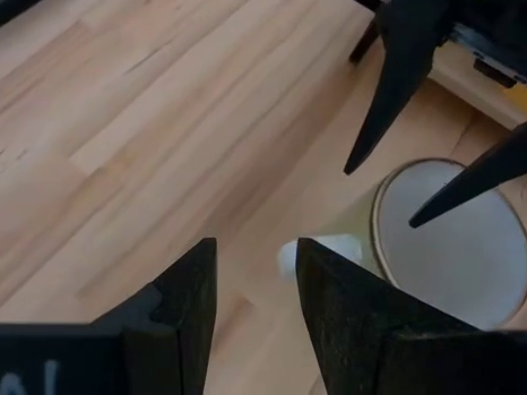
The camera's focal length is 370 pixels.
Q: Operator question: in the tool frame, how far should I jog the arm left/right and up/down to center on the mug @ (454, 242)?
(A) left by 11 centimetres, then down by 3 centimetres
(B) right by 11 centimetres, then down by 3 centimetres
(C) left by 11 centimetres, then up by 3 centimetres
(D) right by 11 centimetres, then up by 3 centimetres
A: B
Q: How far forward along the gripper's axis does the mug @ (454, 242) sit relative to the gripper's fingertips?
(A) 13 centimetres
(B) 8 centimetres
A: B
